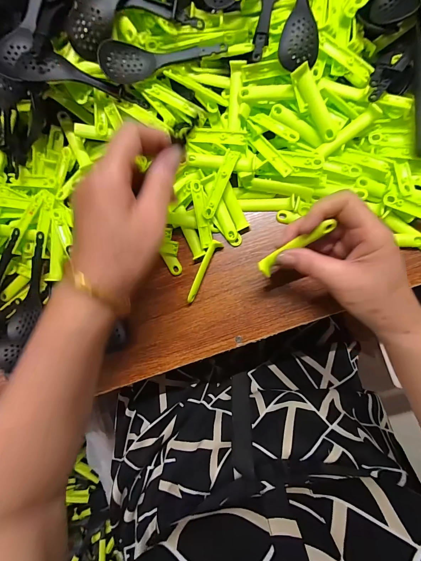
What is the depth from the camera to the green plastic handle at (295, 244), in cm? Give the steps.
Opposite edges: (260, 272), (333, 218)
Physical size parallel to the image plane ≈ 8.3 cm
Size in pixels = sqrt((333 - 260)^2 + (272 - 218)^2) = 91 px
Focal length ≈ 280 px
Distance from the camera = focal length * physical size / size in pixels = 280 * 8.3 / 91 = 25.5 cm
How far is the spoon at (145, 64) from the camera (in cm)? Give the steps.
Opposite edges: (98, 48), (226, 51)
Physical size parallel to the image plane ≈ 13.1 cm
Size in pixels = sqrt((226 - 98)^2 + (51 - 48)^2) = 128 px
Distance from the camera = focal length * physical size / size in pixels = 280 * 13.1 / 128 = 28.7 cm
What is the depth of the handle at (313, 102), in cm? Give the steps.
Opposite edges: (298, 68), (333, 139)
Physical size parallel to the image plane ≈ 8.1 cm
Size in pixels = sqrt((333 - 298)^2 + (139 - 68)^2) = 79 px
Distance from the camera = focal length * physical size / size in pixels = 280 * 8.1 / 79 = 28.7 cm
